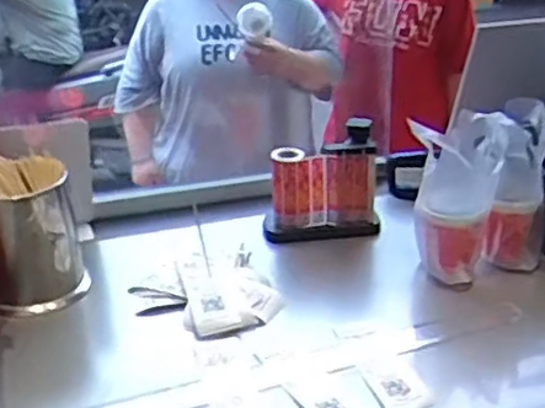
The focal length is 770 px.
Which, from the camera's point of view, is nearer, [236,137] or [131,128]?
[236,137]

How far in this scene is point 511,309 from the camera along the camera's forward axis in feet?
3.264

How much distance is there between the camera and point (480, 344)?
3.050 feet

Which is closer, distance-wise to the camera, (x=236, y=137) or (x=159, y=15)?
(x=236, y=137)

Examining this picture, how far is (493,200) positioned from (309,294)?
302 millimetres

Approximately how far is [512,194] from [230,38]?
118.2cm

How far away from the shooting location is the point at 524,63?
46.30 inches

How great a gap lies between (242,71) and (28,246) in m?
1.021

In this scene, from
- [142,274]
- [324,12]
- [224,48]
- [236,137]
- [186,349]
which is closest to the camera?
[186,349]

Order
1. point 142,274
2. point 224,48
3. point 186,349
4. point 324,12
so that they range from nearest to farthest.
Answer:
point 186,349 < point 142,274 < point 224,48 < point 324,12

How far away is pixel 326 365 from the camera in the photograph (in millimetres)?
897

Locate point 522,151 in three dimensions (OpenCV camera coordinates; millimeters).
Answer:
(318, -67, 970)

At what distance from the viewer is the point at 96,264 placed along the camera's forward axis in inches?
44.24

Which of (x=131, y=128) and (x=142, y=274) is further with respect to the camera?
(x=131, y=128)

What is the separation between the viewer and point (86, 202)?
1214mm

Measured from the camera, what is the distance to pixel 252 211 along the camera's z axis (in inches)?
48.80

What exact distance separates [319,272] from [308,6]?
126.6 centimetres

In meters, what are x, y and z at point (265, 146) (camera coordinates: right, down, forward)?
(-0.015, -0.120, 1.608)

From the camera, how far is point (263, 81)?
6.383ft

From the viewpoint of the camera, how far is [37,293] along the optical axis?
103.2 centimetres

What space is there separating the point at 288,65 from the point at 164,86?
34.6cm

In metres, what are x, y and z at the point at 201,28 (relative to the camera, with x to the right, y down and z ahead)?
(-0.188, -0.462, 2.028)

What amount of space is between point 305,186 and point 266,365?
335mm
